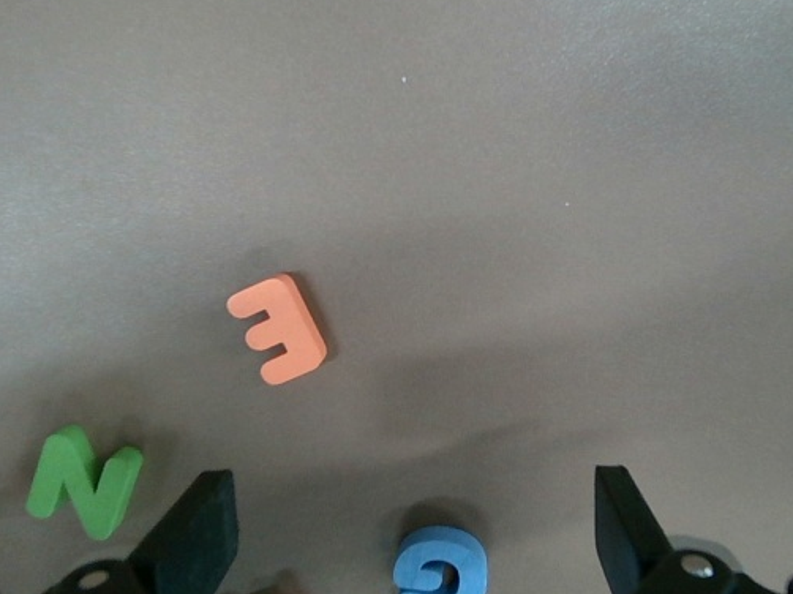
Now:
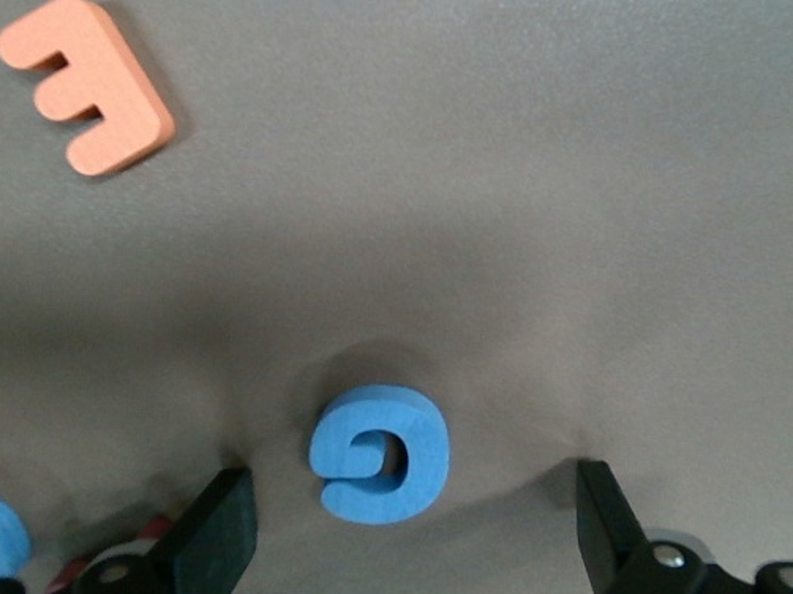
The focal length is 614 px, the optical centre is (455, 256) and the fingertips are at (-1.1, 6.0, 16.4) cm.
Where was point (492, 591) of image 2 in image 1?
out of view
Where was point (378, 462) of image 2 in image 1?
[439, 582]
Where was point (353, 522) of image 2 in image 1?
out of view
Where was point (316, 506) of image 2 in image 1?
out of view
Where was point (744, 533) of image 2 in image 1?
out of view
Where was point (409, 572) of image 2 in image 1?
out of view
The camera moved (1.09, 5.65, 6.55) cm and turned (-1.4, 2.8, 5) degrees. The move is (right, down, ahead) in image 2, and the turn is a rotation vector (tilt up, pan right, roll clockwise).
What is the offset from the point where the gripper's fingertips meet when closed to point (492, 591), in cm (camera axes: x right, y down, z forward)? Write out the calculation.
In image 1: out of view, so can't triangulate
Estimated depth ≈ 15.2 cm
Right of the camera = (x − centre x) × depth ÷ focal length = (492 − 455) × 15.2 ÷ 614 = 0.9 cm
Down from the camera = (y − centre y) × depth ÷ focal length = (591 − 256) × 15.2 ÷ 614 = 8.3 cm
From the fingertips = (right, down, depth) − fingertips = (0.9, 8.3, 15.2) − (-1.1, 6.0, 16.4) = (2.0, 2.3, -1.2) cm
Between the fingers? no
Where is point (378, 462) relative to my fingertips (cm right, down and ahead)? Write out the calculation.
In image 1: (439, 582)
Lens distortion: small
Corrected for the turn = (439, 582) rotated by (1.4, -2.8, -5) degrees = (437, 565)
Disparity in y = 565 − 462 = 103 px
Pixels from centre = 565 − 256 = 309 px
Depth = (focal length × move down − pixels from centre × move ahead) ÷ disparity = (614 × 5.65 − 309 × 6.55) ÷ 103 = (3469.1 − 2023.95) ÷ 103 = 1445.15 ÷ 103 = 14.0 cm
Right of the camera = (x − centre x) × depth ÷ focal length = (378 − 455) × 14.0 ÷ 614 = -1.8 cm
Down from the camera = (y − centre y) × depth ÷ focal length = (462 − 256) × 14.0 ÷ 614 = 4.7 cm
From the fingertips = (right, down, depth) − fingertips = (-1.8, 4.7, 14.0) − (-1.1, 6.0, 16.4) = (-0.7, -1.3, -2.4) cm
Between the fingers? maybe
